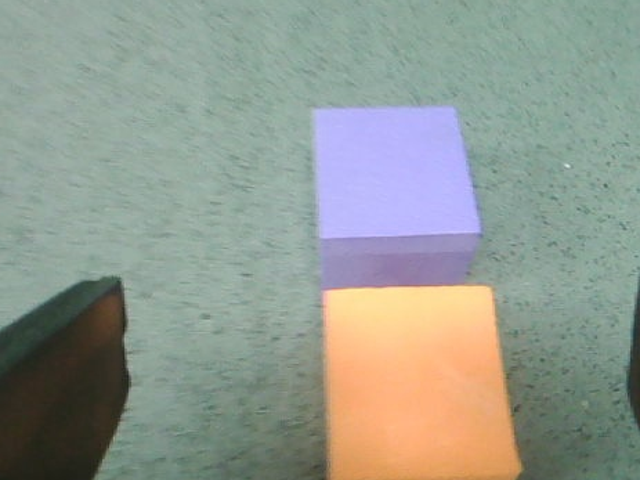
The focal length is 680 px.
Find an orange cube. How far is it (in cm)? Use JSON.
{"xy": [420, 429], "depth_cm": 21.1}
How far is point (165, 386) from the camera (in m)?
0.271
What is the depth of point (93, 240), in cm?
30.6
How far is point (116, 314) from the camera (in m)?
0.090
